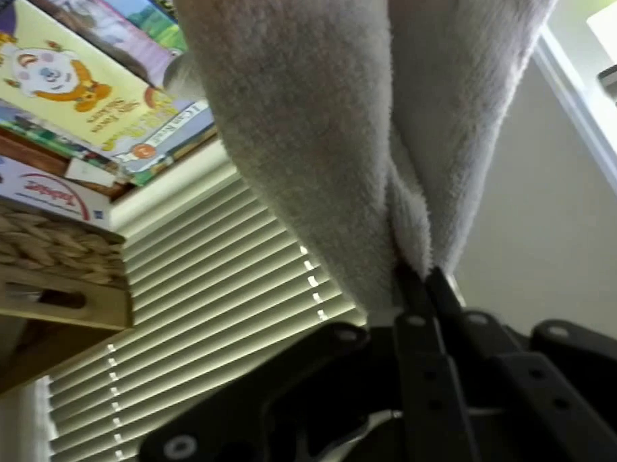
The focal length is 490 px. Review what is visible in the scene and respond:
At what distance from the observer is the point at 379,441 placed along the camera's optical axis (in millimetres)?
88

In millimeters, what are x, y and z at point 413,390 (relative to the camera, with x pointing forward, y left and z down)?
(92, -20, 30)

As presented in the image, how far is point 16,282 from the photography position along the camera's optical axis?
48.7 cm

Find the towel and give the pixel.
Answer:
(303, 124)

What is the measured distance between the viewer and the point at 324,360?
10.9 centimetres

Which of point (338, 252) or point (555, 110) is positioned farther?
point (555, 110)

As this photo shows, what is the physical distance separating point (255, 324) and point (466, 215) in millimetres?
449

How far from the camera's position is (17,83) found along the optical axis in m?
0.455

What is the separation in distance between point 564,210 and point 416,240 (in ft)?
1.039

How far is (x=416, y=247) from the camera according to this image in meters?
0.143

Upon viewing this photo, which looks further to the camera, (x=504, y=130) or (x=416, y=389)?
(x=504, y=130)

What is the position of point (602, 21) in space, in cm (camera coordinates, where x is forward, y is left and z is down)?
(47.8, -29.1, -20.7)

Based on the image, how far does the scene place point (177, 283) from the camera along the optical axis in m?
0.644

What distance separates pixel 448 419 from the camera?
84 millimetres

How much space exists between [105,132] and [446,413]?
52.7cm

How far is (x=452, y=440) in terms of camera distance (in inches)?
3.02

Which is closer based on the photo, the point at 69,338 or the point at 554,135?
the point at 554,135

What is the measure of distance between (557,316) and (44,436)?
2.114ft
